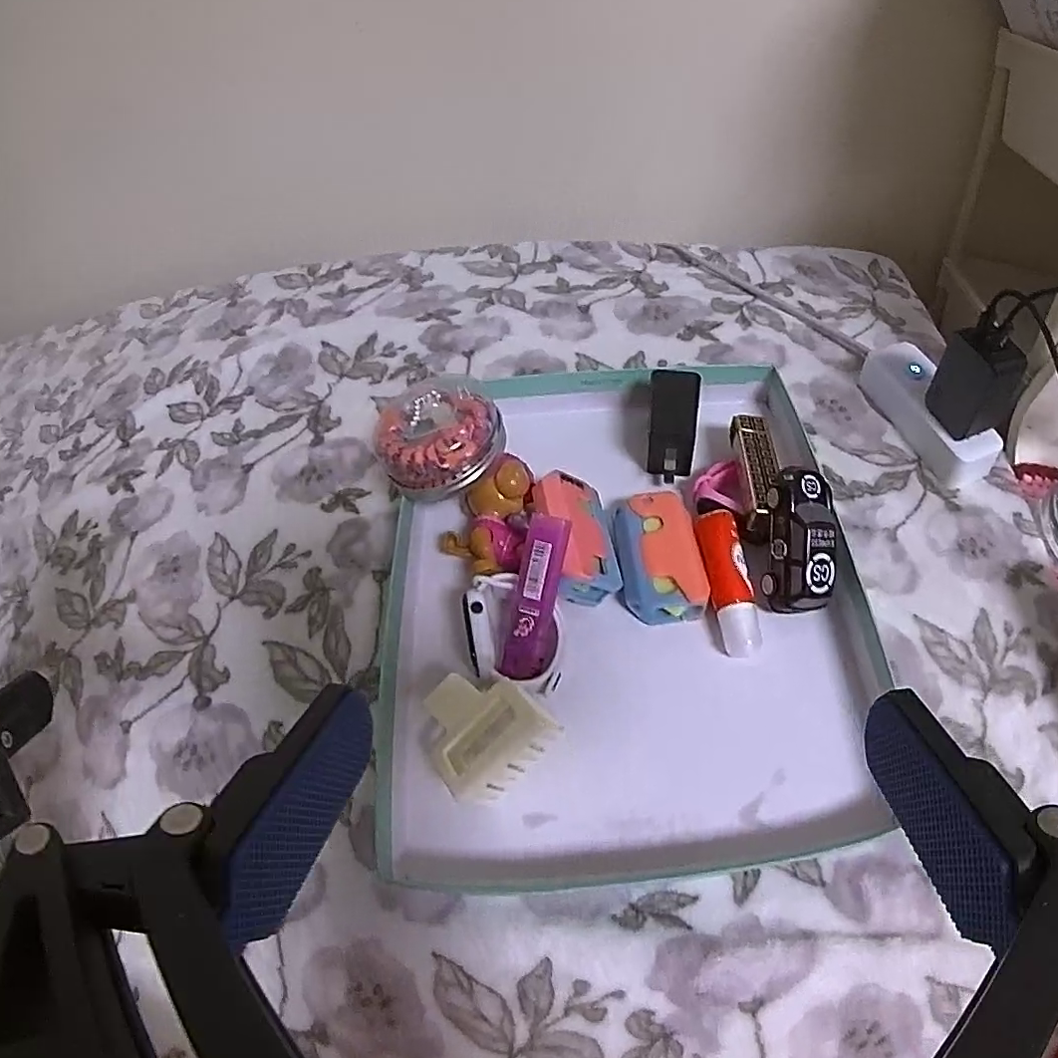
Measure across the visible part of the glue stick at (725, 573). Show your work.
Physical span: about 7.7 cm
Endpoints: (713, 508), (742, 657)
Span in the image = sqrt((742 - 713)^2 + (657 - 508)^2) = 152 px
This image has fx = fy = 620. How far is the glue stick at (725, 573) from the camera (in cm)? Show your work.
Depth = focal length * physical span / span in the image = 620 * 7.7 / 152 = 31.4 cm
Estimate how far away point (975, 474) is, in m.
0.364
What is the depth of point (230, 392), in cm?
43.5
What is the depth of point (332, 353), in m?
0.456
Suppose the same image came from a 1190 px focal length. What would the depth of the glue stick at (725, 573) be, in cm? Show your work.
Depth = focal length * physical span / span in the image = 1190 * 7.7 / 152 = 60.3 cm
